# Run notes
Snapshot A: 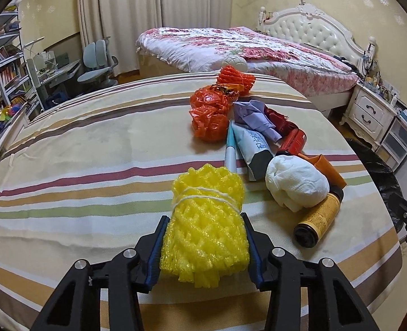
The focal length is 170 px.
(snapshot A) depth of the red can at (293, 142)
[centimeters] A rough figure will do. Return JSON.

{"value_cm": 17}

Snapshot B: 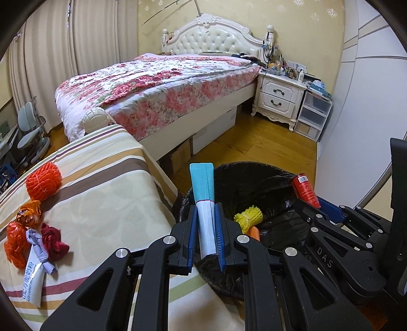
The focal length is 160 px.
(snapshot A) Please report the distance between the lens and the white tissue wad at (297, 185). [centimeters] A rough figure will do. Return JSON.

{"value_cm": 11}

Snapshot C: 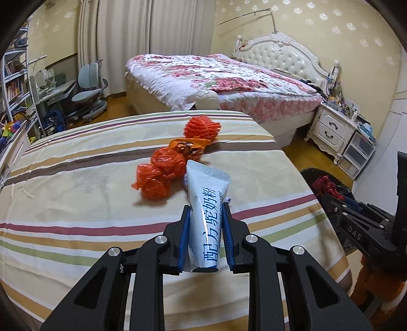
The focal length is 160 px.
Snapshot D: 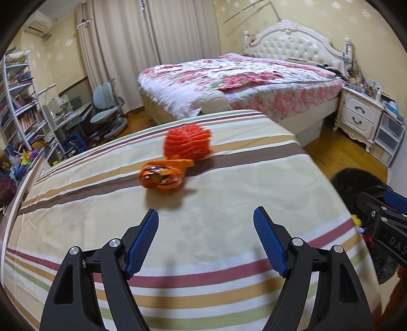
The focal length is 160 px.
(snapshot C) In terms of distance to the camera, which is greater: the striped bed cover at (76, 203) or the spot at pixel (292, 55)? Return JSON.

{"value": "spot at pixel (292, 55)"}

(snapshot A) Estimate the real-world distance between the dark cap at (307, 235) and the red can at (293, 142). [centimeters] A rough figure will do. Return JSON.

{"value_cm": 10}

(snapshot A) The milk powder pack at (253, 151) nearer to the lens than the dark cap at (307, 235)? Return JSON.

{"value": false}

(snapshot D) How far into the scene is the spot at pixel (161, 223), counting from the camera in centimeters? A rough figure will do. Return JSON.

{"value_cm": 16}

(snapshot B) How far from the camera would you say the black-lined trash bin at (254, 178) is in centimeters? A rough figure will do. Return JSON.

{"value_cm": 34}

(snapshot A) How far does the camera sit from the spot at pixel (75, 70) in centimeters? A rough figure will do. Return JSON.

{"value_cm": 141}

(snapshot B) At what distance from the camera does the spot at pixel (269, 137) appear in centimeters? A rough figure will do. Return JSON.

{"value_cm": 142}

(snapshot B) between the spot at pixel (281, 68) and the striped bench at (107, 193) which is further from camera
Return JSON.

{"value": "spot at pixel (281, 68)"}

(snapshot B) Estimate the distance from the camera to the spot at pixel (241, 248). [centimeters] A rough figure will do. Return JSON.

{"value_cm": 7}

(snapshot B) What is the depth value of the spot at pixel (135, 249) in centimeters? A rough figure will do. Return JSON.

{"value_cm": 13}

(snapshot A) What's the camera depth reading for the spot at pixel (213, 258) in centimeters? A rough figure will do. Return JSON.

{"value_cm": 7}

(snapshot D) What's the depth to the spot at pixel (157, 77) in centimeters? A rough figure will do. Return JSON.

{"value_cm": 106}

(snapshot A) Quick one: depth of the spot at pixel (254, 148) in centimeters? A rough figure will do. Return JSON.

{"value_cm": 14}

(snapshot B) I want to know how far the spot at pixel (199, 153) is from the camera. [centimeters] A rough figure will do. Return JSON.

{"value_cm": 121}

